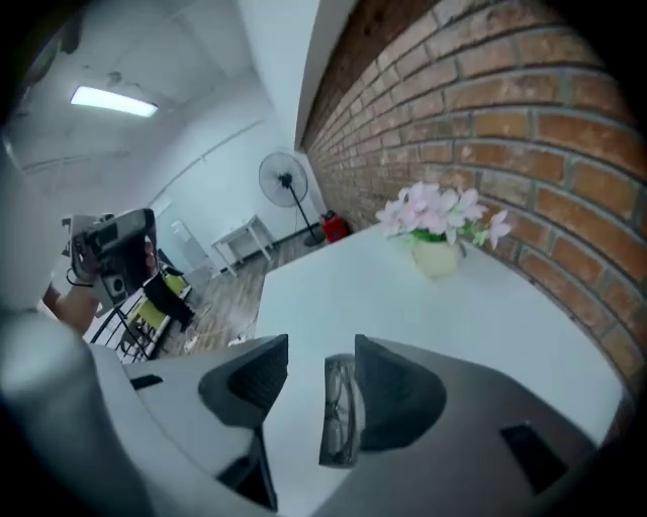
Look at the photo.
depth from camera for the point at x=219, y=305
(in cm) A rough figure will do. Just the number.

190

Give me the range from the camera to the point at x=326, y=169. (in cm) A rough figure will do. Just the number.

141

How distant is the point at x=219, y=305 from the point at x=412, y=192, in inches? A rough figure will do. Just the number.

97

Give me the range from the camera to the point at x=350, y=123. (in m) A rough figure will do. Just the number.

0.58

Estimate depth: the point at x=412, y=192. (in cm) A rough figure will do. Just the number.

22

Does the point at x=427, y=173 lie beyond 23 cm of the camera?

Yes.

